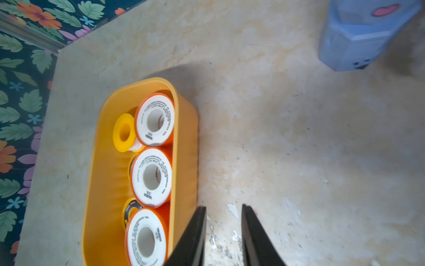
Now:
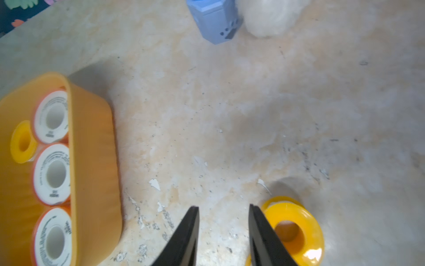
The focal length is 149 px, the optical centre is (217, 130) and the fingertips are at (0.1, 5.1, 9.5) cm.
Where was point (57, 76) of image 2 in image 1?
[164, 83]
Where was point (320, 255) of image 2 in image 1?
out of view
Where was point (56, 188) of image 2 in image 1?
[150, 190]
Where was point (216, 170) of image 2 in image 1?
[312, 225]
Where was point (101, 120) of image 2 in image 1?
[193, 131]
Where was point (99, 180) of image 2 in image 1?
[188, 196]
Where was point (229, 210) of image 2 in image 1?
out of view
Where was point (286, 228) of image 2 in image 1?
out of view
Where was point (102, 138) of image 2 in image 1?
[191, 150]
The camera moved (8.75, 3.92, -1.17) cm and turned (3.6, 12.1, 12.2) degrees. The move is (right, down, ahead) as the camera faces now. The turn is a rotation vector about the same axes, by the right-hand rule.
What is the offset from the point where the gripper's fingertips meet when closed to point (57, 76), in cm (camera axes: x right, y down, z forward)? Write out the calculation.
Match in image 1: (164, 83)
Lens distortion: small
Without the rotation = (164, 83) rotated by (-3.6, -12.1, -12.2) degrees = (117, 105)
Parallax in x = 117 − 57 = 60 px
Pixels from centre = 117 − 217 = -100 px
Depth = (focal length × move right − pixels from centre × move ahead) / parallax = (149 × 8.75 − (-100) × (-1.17)) / 60 = (1303.75 − 117) / 60 = 1186.75 / 60 = 19.8 cm
Right of the camera ≈ -21.3 cm
Down from the camera ≈ -6.5 cm
From the fingertips = (right, down, depth) − fingertips = (-21.3, -6.5, 19.8) − (0.1, 5.1, 9.5) = (-21.4, -11.6, 10.3) cm
Between the fingers? no
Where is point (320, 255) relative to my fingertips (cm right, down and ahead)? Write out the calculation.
Match in image 1: out of view, so can't triangulate
Estimated depth ≈ 12.7 cm
Right of the camera ≈ 8.8 cm
Down from the camera ≈ 10.0 cm
From the fingertips = (right, down, depth) − fingertips = (8.8, 10.0, 12.7) − (0.1, 5.1, 9.5) = (8.7, 4.9, 3.2) cm
Between the fingers? no
